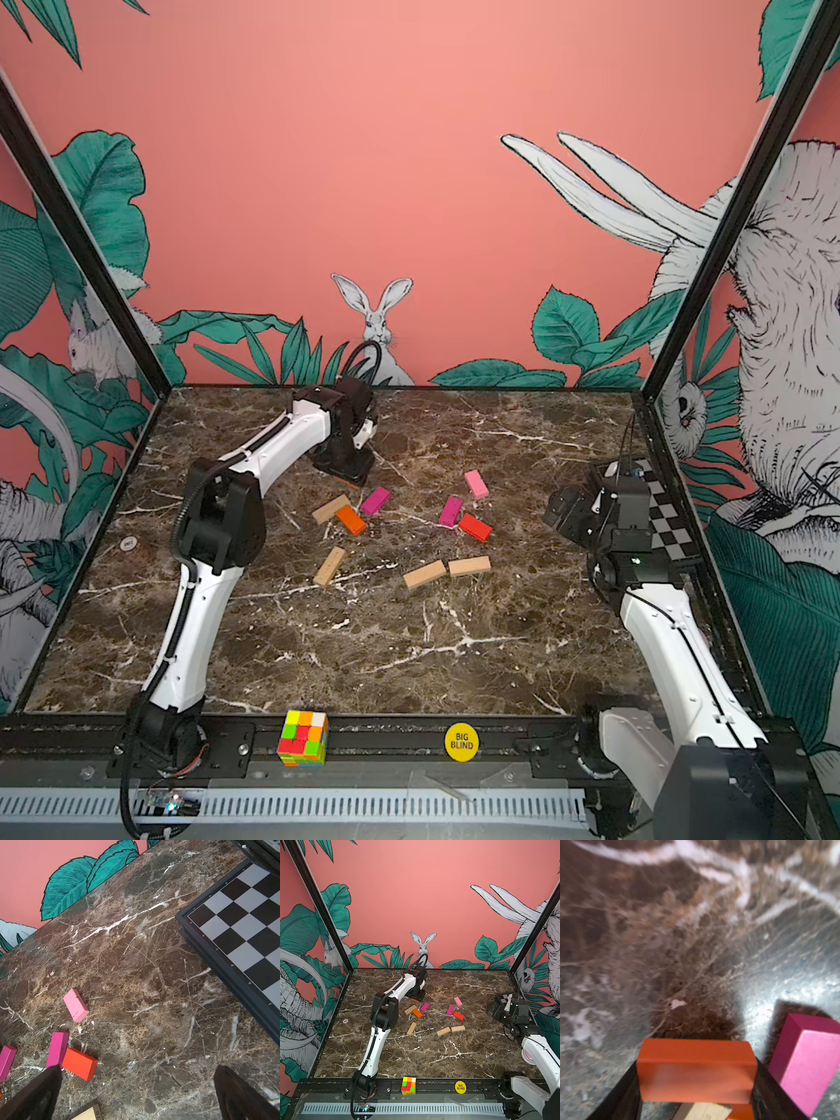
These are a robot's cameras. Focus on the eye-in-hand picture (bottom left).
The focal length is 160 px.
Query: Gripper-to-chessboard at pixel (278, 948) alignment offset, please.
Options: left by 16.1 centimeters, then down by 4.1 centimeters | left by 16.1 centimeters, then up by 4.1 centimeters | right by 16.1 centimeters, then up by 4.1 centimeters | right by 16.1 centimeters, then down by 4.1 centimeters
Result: right by 16.1 centimeters, then up by 4.1 centimeters
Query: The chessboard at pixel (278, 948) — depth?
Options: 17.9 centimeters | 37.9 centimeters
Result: 17.9 centimeters
